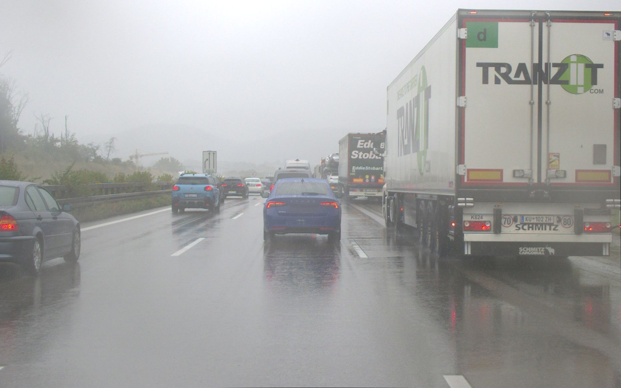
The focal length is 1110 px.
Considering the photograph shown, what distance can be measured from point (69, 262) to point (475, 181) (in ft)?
20.2

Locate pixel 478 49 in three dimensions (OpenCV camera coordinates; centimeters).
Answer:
(259, -213, 1694)

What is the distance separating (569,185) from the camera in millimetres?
16953

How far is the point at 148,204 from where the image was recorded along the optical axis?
4581cm

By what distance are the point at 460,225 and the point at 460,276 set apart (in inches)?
30.8

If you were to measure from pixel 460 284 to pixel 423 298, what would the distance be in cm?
61

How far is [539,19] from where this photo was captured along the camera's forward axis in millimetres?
16900

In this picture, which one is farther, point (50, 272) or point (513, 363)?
point (513, 363)

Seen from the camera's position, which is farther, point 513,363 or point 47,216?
point 513,363

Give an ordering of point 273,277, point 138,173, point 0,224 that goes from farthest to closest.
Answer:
point 138,173, point 273,277, point 0,224

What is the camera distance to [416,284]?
16.9 metres

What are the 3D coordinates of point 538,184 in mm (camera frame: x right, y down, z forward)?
(3514, -81, 16931)

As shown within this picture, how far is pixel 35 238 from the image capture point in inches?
614

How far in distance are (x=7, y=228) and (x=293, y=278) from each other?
9642 millimetres

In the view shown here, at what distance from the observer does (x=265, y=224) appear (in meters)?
24.1

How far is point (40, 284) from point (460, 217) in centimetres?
634

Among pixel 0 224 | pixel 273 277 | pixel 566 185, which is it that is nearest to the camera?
pixel 0 224

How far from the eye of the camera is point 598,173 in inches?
667

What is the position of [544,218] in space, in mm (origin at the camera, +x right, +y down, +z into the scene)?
(3614, 432, 16998)

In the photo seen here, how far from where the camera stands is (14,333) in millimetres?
15309

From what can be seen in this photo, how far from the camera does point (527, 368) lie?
16.9m

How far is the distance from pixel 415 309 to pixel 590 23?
509 centimetres
